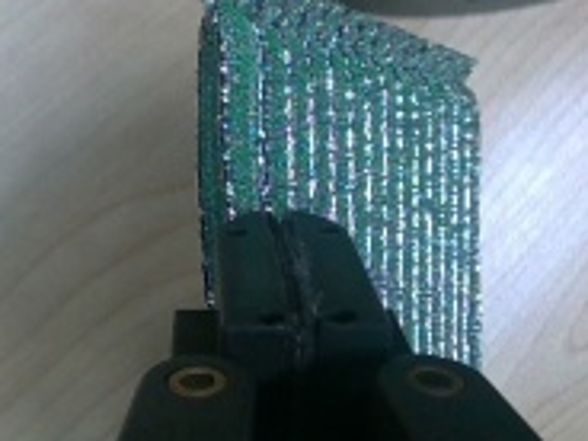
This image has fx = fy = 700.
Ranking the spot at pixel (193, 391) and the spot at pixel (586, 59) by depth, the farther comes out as the spot at pixel (586, 59).
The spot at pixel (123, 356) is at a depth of 19.5 cm.
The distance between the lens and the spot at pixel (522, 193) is 22.3 cm.
